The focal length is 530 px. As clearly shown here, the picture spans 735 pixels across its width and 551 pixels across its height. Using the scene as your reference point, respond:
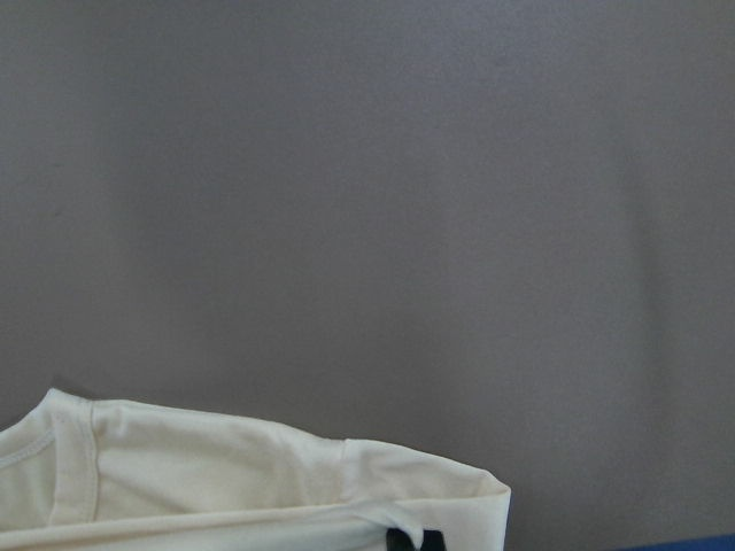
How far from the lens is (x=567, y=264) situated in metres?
0.212

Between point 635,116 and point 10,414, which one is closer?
point 635,116

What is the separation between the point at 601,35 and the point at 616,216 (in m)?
0.071

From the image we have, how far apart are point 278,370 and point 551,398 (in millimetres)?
114

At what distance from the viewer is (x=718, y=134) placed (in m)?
0.203

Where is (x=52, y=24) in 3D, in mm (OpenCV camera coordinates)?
(-140, -110, 233)

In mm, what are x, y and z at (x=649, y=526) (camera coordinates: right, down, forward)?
(113, 102, 213)

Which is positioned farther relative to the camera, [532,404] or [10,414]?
[10,414]

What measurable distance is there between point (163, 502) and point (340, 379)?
96 mm

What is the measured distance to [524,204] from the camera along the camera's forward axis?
0.213 m

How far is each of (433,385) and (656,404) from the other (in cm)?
8.8

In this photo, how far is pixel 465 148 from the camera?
0.215 metres

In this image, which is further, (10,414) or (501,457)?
(10,414)

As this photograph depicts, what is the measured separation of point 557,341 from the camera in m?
0.214

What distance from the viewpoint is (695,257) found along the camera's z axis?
0.206m

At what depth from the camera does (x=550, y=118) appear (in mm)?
210

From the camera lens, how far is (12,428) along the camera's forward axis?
238mm

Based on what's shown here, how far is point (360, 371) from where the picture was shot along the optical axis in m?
0.224

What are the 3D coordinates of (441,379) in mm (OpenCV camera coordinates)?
(30, 44, 220)

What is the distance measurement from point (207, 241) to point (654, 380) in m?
0.193
